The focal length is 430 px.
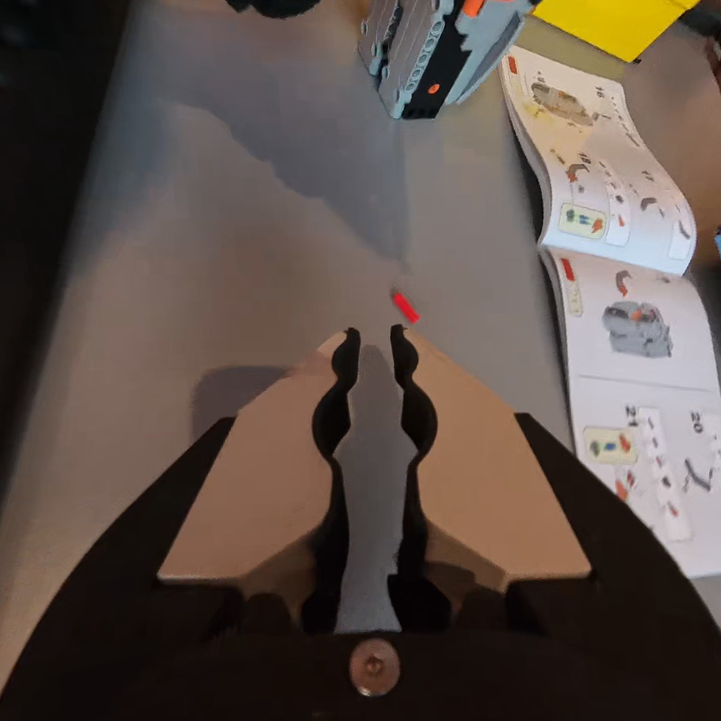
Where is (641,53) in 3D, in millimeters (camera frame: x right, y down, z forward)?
(264, -284, 392)

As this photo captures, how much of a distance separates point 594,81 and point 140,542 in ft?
1.439

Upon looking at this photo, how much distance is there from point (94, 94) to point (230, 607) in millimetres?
210

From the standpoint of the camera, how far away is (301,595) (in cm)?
7.2

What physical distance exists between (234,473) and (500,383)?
0.163 m

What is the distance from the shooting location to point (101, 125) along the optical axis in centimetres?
19.4

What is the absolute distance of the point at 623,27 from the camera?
0.349m

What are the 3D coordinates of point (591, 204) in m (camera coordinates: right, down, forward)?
(0.143, -0.095, 0.258)

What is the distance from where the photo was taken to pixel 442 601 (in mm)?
165

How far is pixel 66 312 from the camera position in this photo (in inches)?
6.42

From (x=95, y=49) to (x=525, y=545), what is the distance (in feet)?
0.796

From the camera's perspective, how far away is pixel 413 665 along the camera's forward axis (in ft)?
0.162

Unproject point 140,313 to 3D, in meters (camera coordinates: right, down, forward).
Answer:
(-0.085, -0.017, 0.171)

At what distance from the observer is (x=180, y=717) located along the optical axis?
4.6cm

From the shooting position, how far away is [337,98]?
0.247 meters

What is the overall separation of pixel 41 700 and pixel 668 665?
0.252 ft

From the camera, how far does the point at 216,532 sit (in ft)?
0.232
